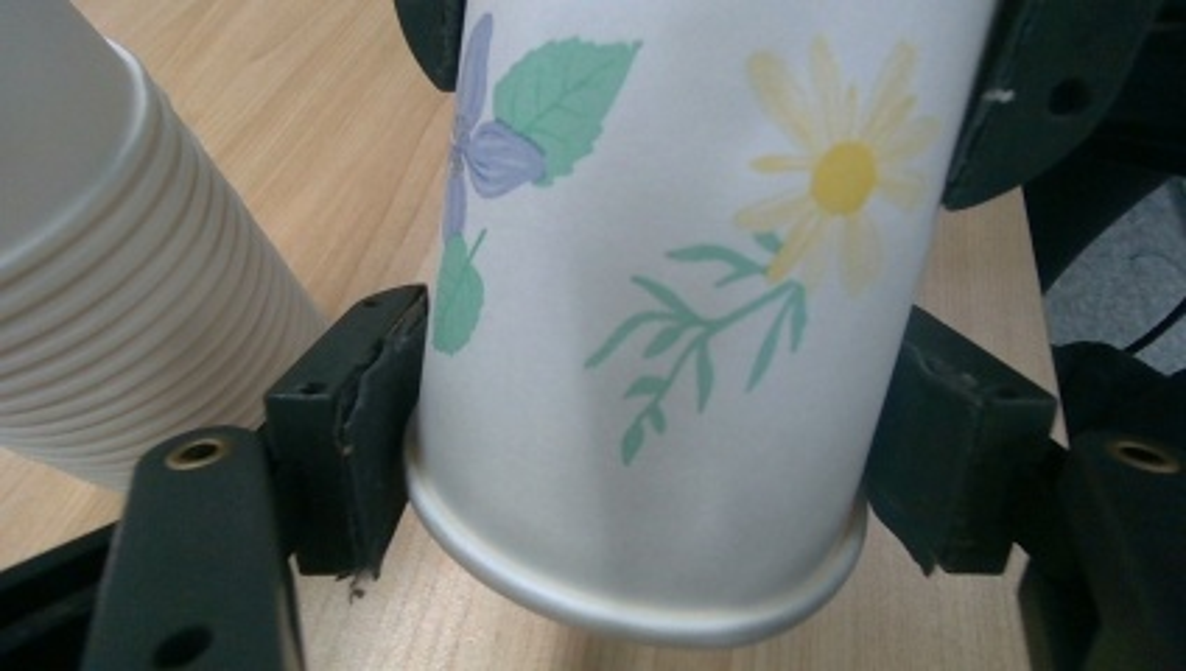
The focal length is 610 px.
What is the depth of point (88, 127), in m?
0.097
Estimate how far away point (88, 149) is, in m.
0.097
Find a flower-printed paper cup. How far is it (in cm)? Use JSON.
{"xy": [703, 149], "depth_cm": 4.7}
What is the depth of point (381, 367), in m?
0.072
